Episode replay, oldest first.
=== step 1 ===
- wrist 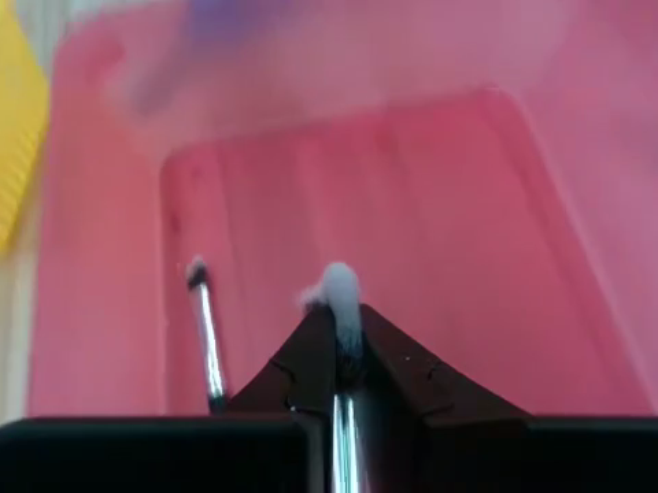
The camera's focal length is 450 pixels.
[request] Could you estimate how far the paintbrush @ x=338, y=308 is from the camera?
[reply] 0.101 metres
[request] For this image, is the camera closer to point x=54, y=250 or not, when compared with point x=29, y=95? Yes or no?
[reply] Yes
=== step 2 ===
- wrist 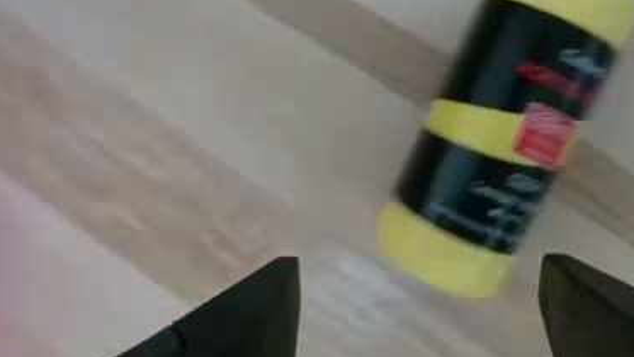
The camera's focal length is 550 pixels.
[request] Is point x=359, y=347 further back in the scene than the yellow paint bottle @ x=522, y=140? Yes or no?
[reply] Yes
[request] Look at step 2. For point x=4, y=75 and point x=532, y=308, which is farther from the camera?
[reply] Point x=4, y=75
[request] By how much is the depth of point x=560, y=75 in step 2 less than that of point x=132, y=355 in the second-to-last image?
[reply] 0.037 metres
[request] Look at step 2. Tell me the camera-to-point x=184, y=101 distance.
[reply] 0.170 metres
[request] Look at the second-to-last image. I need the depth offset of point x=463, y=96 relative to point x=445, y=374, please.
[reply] 0.136 metres
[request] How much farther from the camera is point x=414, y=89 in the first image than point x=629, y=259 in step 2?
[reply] 0.065 metres
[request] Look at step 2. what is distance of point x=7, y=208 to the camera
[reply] 0.193 metres
